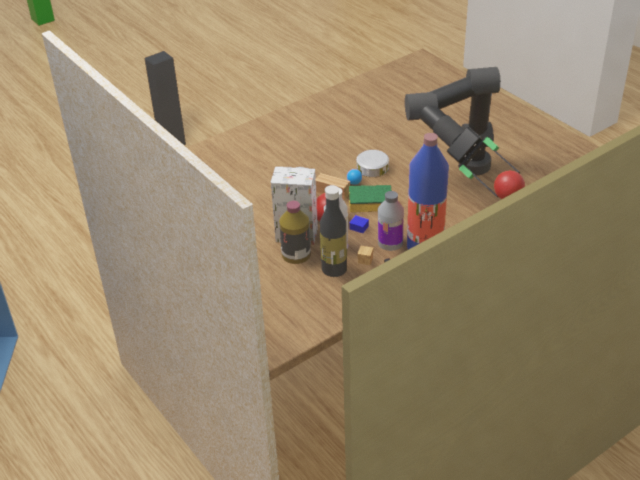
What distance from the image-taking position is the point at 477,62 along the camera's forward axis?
13.636ft

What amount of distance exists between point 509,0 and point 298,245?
2071mm

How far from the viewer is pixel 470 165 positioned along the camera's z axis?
97.36 inches

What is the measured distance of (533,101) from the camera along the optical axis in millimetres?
3971

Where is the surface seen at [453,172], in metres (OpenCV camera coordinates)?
(0.351, -0.178, 2.506)

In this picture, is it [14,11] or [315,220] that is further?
[14,11]

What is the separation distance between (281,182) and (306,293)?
262mm

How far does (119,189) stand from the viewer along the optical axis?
7.277 feet

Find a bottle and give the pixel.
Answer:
[333,236]

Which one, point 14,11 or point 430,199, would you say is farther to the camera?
point 14,11

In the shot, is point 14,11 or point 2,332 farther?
point 14,11

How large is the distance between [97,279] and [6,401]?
1.839 feet

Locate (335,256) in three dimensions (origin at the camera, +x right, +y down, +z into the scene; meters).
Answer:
(0.035, 0.038, 2.165)

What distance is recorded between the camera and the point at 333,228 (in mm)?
2115

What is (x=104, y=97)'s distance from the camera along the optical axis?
203.7 centimetres

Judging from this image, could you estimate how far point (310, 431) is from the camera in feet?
8.89

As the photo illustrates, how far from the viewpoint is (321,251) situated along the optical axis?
2182 mm

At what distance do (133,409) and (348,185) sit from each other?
960 millimetres
